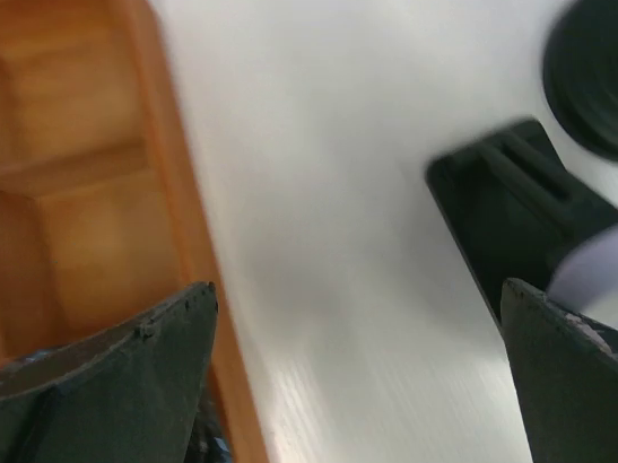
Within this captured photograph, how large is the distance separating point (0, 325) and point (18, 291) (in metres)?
0.022

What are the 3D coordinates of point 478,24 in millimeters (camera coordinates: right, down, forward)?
(99, -121, 273)

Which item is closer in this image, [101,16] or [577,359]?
[577,359]

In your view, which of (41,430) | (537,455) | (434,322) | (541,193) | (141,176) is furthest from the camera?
(141,176)

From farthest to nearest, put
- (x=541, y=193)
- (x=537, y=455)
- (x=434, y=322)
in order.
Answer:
(x=434, y=322) → (x=541, y=193) → (x=537, y=455)

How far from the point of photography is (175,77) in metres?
0.287

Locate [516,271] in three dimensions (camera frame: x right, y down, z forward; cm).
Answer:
(11.0, 2.1, 24.7)

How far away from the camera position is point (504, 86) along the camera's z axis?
0.267 metres

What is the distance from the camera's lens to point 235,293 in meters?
0.268

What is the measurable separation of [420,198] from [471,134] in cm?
4.7

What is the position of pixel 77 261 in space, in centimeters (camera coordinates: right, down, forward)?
(-12.3, 1.6, 27.6)

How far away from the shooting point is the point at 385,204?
0.871 ft

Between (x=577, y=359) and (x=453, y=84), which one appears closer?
(x=577, y=359)

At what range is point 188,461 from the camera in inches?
7.90

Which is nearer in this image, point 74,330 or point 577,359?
point 577,359

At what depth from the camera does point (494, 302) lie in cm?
24.7

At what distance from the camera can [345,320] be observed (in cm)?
26.0

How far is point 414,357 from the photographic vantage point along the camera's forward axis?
25.4cm

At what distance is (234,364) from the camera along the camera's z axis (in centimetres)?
24.7

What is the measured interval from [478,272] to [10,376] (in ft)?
0.704

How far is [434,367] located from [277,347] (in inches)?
3.29

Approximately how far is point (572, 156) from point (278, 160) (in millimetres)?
164

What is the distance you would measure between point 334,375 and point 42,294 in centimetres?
15.4
